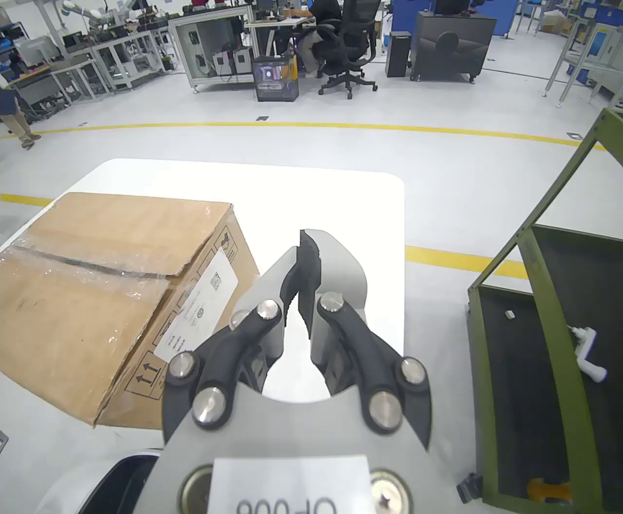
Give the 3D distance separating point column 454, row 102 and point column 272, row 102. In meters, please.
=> 1.82 m
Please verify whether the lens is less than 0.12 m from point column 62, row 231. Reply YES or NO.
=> NO
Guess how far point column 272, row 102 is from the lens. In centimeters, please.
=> 241 cm
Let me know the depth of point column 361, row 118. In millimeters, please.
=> 2054 mm
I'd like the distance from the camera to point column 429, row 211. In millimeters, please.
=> 1310 mm
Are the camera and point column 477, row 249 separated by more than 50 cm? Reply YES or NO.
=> YES
